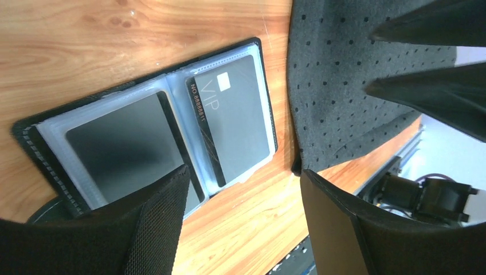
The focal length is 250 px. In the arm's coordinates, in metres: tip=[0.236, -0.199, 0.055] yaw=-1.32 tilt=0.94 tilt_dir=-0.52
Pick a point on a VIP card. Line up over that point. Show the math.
VIP card: pixel (232, 121)
Going straight down, the gripper lands at: (213, 156)
Error right in the picture ≈ 0.014 m
Error up in the picture ≈ 0.024 m
Picture right, in the arm's axes = (cos(yaw), sin(yaw)) = (cos(-1.32), sin(-1.32)) = (0.248, -0.969)
Picture up, in the arm's axes = (-sin(yaw), cos(yaw)) = (0.969, 0.248)
Move = error right * picture right + error up * picture up = 0.014 * (0.248, -0.969) + 0.024 * (0.969, 0.248) = (0.027, -0.008) m
Goal = tip + move = (0.236, -0.199) + (0.027, -0.008) = (0.263, -0.207) m
Distance to move = sqrt(0.027^2 + (-0.008)^2) = 0.028 m
Lined up already (within 0.02 m)? 0.028 >= 0.02, so no
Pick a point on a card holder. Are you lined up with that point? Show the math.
Card holder: pixel (149, 132)
Going straight down, the gripper lands at: (213, 156)
Error right in the picture ≈ -0.044 m
Error up in the picture ≈ 0.024 m
Picture right, in the arm's axes = (cos(yaw), sin(yaw)) = (cos(-1.32), sin(-1.32)) = (0.248, -0.969)
Picture up, in the arm's axes = (-sin(yaw), cos(yaw)) = (0.969, 0.248)
Move = error right * picture right + error up * picture up = -0.044 * (0.248, -0.969) + 0.024 * (0.969, 0.248) = (0.012, 0.049) m
Goal = tip + move = (0.236, -0.199) + (0.012, 0.049) = (0.248, -0.150) m
Distance to move = sqrt(0.012^2 + 0.049^2) = 0.050 m
Lined up (within 0.02 m)? 0.050 >= 0.02, so no
